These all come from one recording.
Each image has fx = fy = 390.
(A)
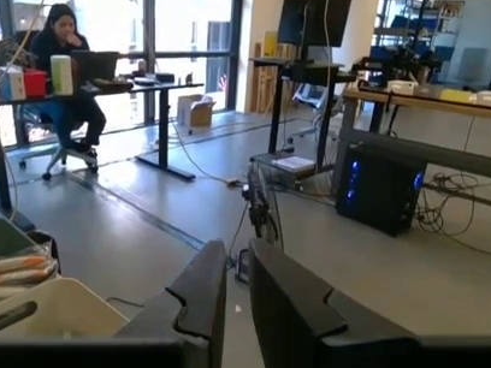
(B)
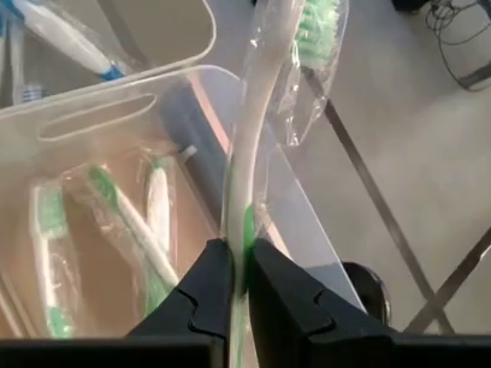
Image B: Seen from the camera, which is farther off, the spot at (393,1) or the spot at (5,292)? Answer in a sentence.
The spot at (393,1) sits farther back.
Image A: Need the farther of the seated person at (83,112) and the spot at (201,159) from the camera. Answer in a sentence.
The spot at (201,159) lies farther out.
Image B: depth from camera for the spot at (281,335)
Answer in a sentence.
I'd estimate 0.2 ft.
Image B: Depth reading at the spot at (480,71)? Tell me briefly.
Estimated at 8.5 ft.
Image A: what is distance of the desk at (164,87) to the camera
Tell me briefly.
Estimated at 9.0 ft.
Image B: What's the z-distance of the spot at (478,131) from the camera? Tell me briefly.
About 8.2 ft from the camera.
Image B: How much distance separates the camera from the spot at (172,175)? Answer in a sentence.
That's 0.8 ft.
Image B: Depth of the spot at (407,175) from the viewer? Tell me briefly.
6.4 ft from the camera.
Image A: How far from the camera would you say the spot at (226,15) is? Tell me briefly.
16.6 ft, roughly.
